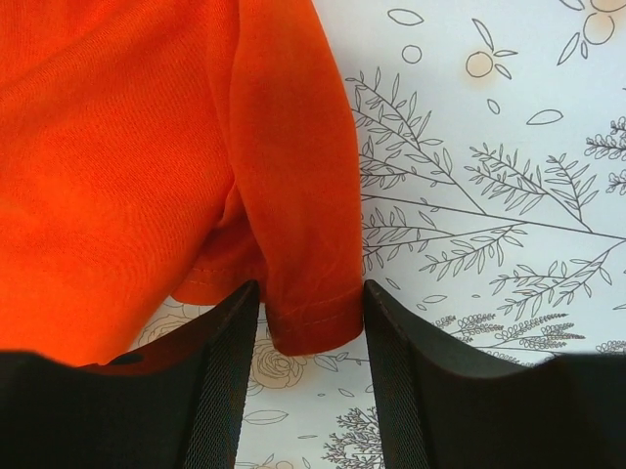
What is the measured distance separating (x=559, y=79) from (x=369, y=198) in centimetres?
7.3

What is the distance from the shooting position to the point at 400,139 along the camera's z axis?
0.134 m

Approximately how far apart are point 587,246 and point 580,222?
0.034 feet

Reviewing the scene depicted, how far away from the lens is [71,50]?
0.395 ft

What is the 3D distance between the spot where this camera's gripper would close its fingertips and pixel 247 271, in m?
0.026

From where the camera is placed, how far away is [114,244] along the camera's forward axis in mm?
129

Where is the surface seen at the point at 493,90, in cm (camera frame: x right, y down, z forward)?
(6.0, -5.0, 12.7)

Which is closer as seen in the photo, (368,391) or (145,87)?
(145,87)

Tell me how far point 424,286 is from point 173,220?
0.318 ft

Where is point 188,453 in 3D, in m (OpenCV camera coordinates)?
(-0.023, 0.040, 0.071)

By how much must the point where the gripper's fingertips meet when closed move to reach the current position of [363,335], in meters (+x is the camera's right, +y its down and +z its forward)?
(0.022, 0.021, 0.011)

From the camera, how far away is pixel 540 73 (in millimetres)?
125

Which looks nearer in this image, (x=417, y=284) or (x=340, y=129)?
(x=340, y=129)

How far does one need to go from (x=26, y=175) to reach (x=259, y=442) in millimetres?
150

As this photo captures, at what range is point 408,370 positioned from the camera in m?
0.076

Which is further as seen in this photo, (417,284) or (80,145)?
(417,284)

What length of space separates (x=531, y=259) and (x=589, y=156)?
41 mm

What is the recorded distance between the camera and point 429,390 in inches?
2.45

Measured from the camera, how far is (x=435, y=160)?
136 millimetres

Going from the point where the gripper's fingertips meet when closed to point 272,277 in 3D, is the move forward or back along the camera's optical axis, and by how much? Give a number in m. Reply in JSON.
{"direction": "back", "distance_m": 0.024}

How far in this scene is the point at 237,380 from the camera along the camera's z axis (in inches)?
4.19

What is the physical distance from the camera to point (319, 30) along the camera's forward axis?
0.113m

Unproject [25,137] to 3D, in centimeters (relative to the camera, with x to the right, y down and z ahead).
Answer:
(-9.6, -3.4, 12.7)

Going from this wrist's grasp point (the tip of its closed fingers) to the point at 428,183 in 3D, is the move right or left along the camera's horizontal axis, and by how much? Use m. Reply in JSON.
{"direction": "right", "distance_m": 0.043}

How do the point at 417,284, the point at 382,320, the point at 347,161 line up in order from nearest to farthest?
the point at 382,320 → the point at 347,161 → the point at 417,284

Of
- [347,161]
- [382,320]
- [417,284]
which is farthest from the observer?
[417,284]

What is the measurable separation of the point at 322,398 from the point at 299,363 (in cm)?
2.1
